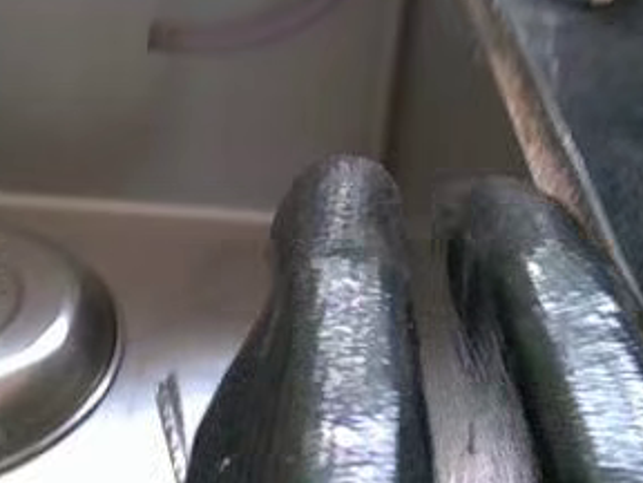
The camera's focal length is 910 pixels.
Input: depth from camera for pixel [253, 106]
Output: 0.531 meters
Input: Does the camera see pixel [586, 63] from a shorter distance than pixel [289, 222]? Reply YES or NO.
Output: NO
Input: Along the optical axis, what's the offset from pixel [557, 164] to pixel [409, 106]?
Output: 0.210 meters
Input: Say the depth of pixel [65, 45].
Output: 0.511 meters
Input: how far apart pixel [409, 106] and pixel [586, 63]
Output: 0.170 meters
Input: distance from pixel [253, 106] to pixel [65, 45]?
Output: 0.115 meters
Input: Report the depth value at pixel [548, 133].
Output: 0.231 meters
